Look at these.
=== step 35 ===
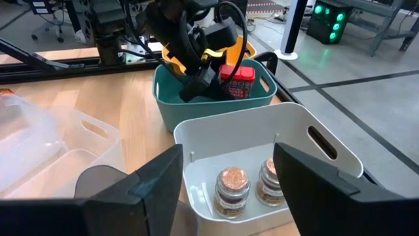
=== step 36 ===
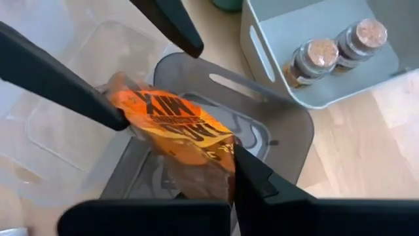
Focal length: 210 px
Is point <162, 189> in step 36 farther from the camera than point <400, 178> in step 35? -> No.
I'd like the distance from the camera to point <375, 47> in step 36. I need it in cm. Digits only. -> 20.5
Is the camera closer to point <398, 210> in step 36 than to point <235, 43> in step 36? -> Yes.
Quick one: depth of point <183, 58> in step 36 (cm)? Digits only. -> 18.2
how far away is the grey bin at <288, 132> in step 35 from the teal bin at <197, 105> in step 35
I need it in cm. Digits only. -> 15.2
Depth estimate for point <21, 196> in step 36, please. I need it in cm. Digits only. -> 23.2
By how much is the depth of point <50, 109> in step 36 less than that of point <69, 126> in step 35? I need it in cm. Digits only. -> 8.2
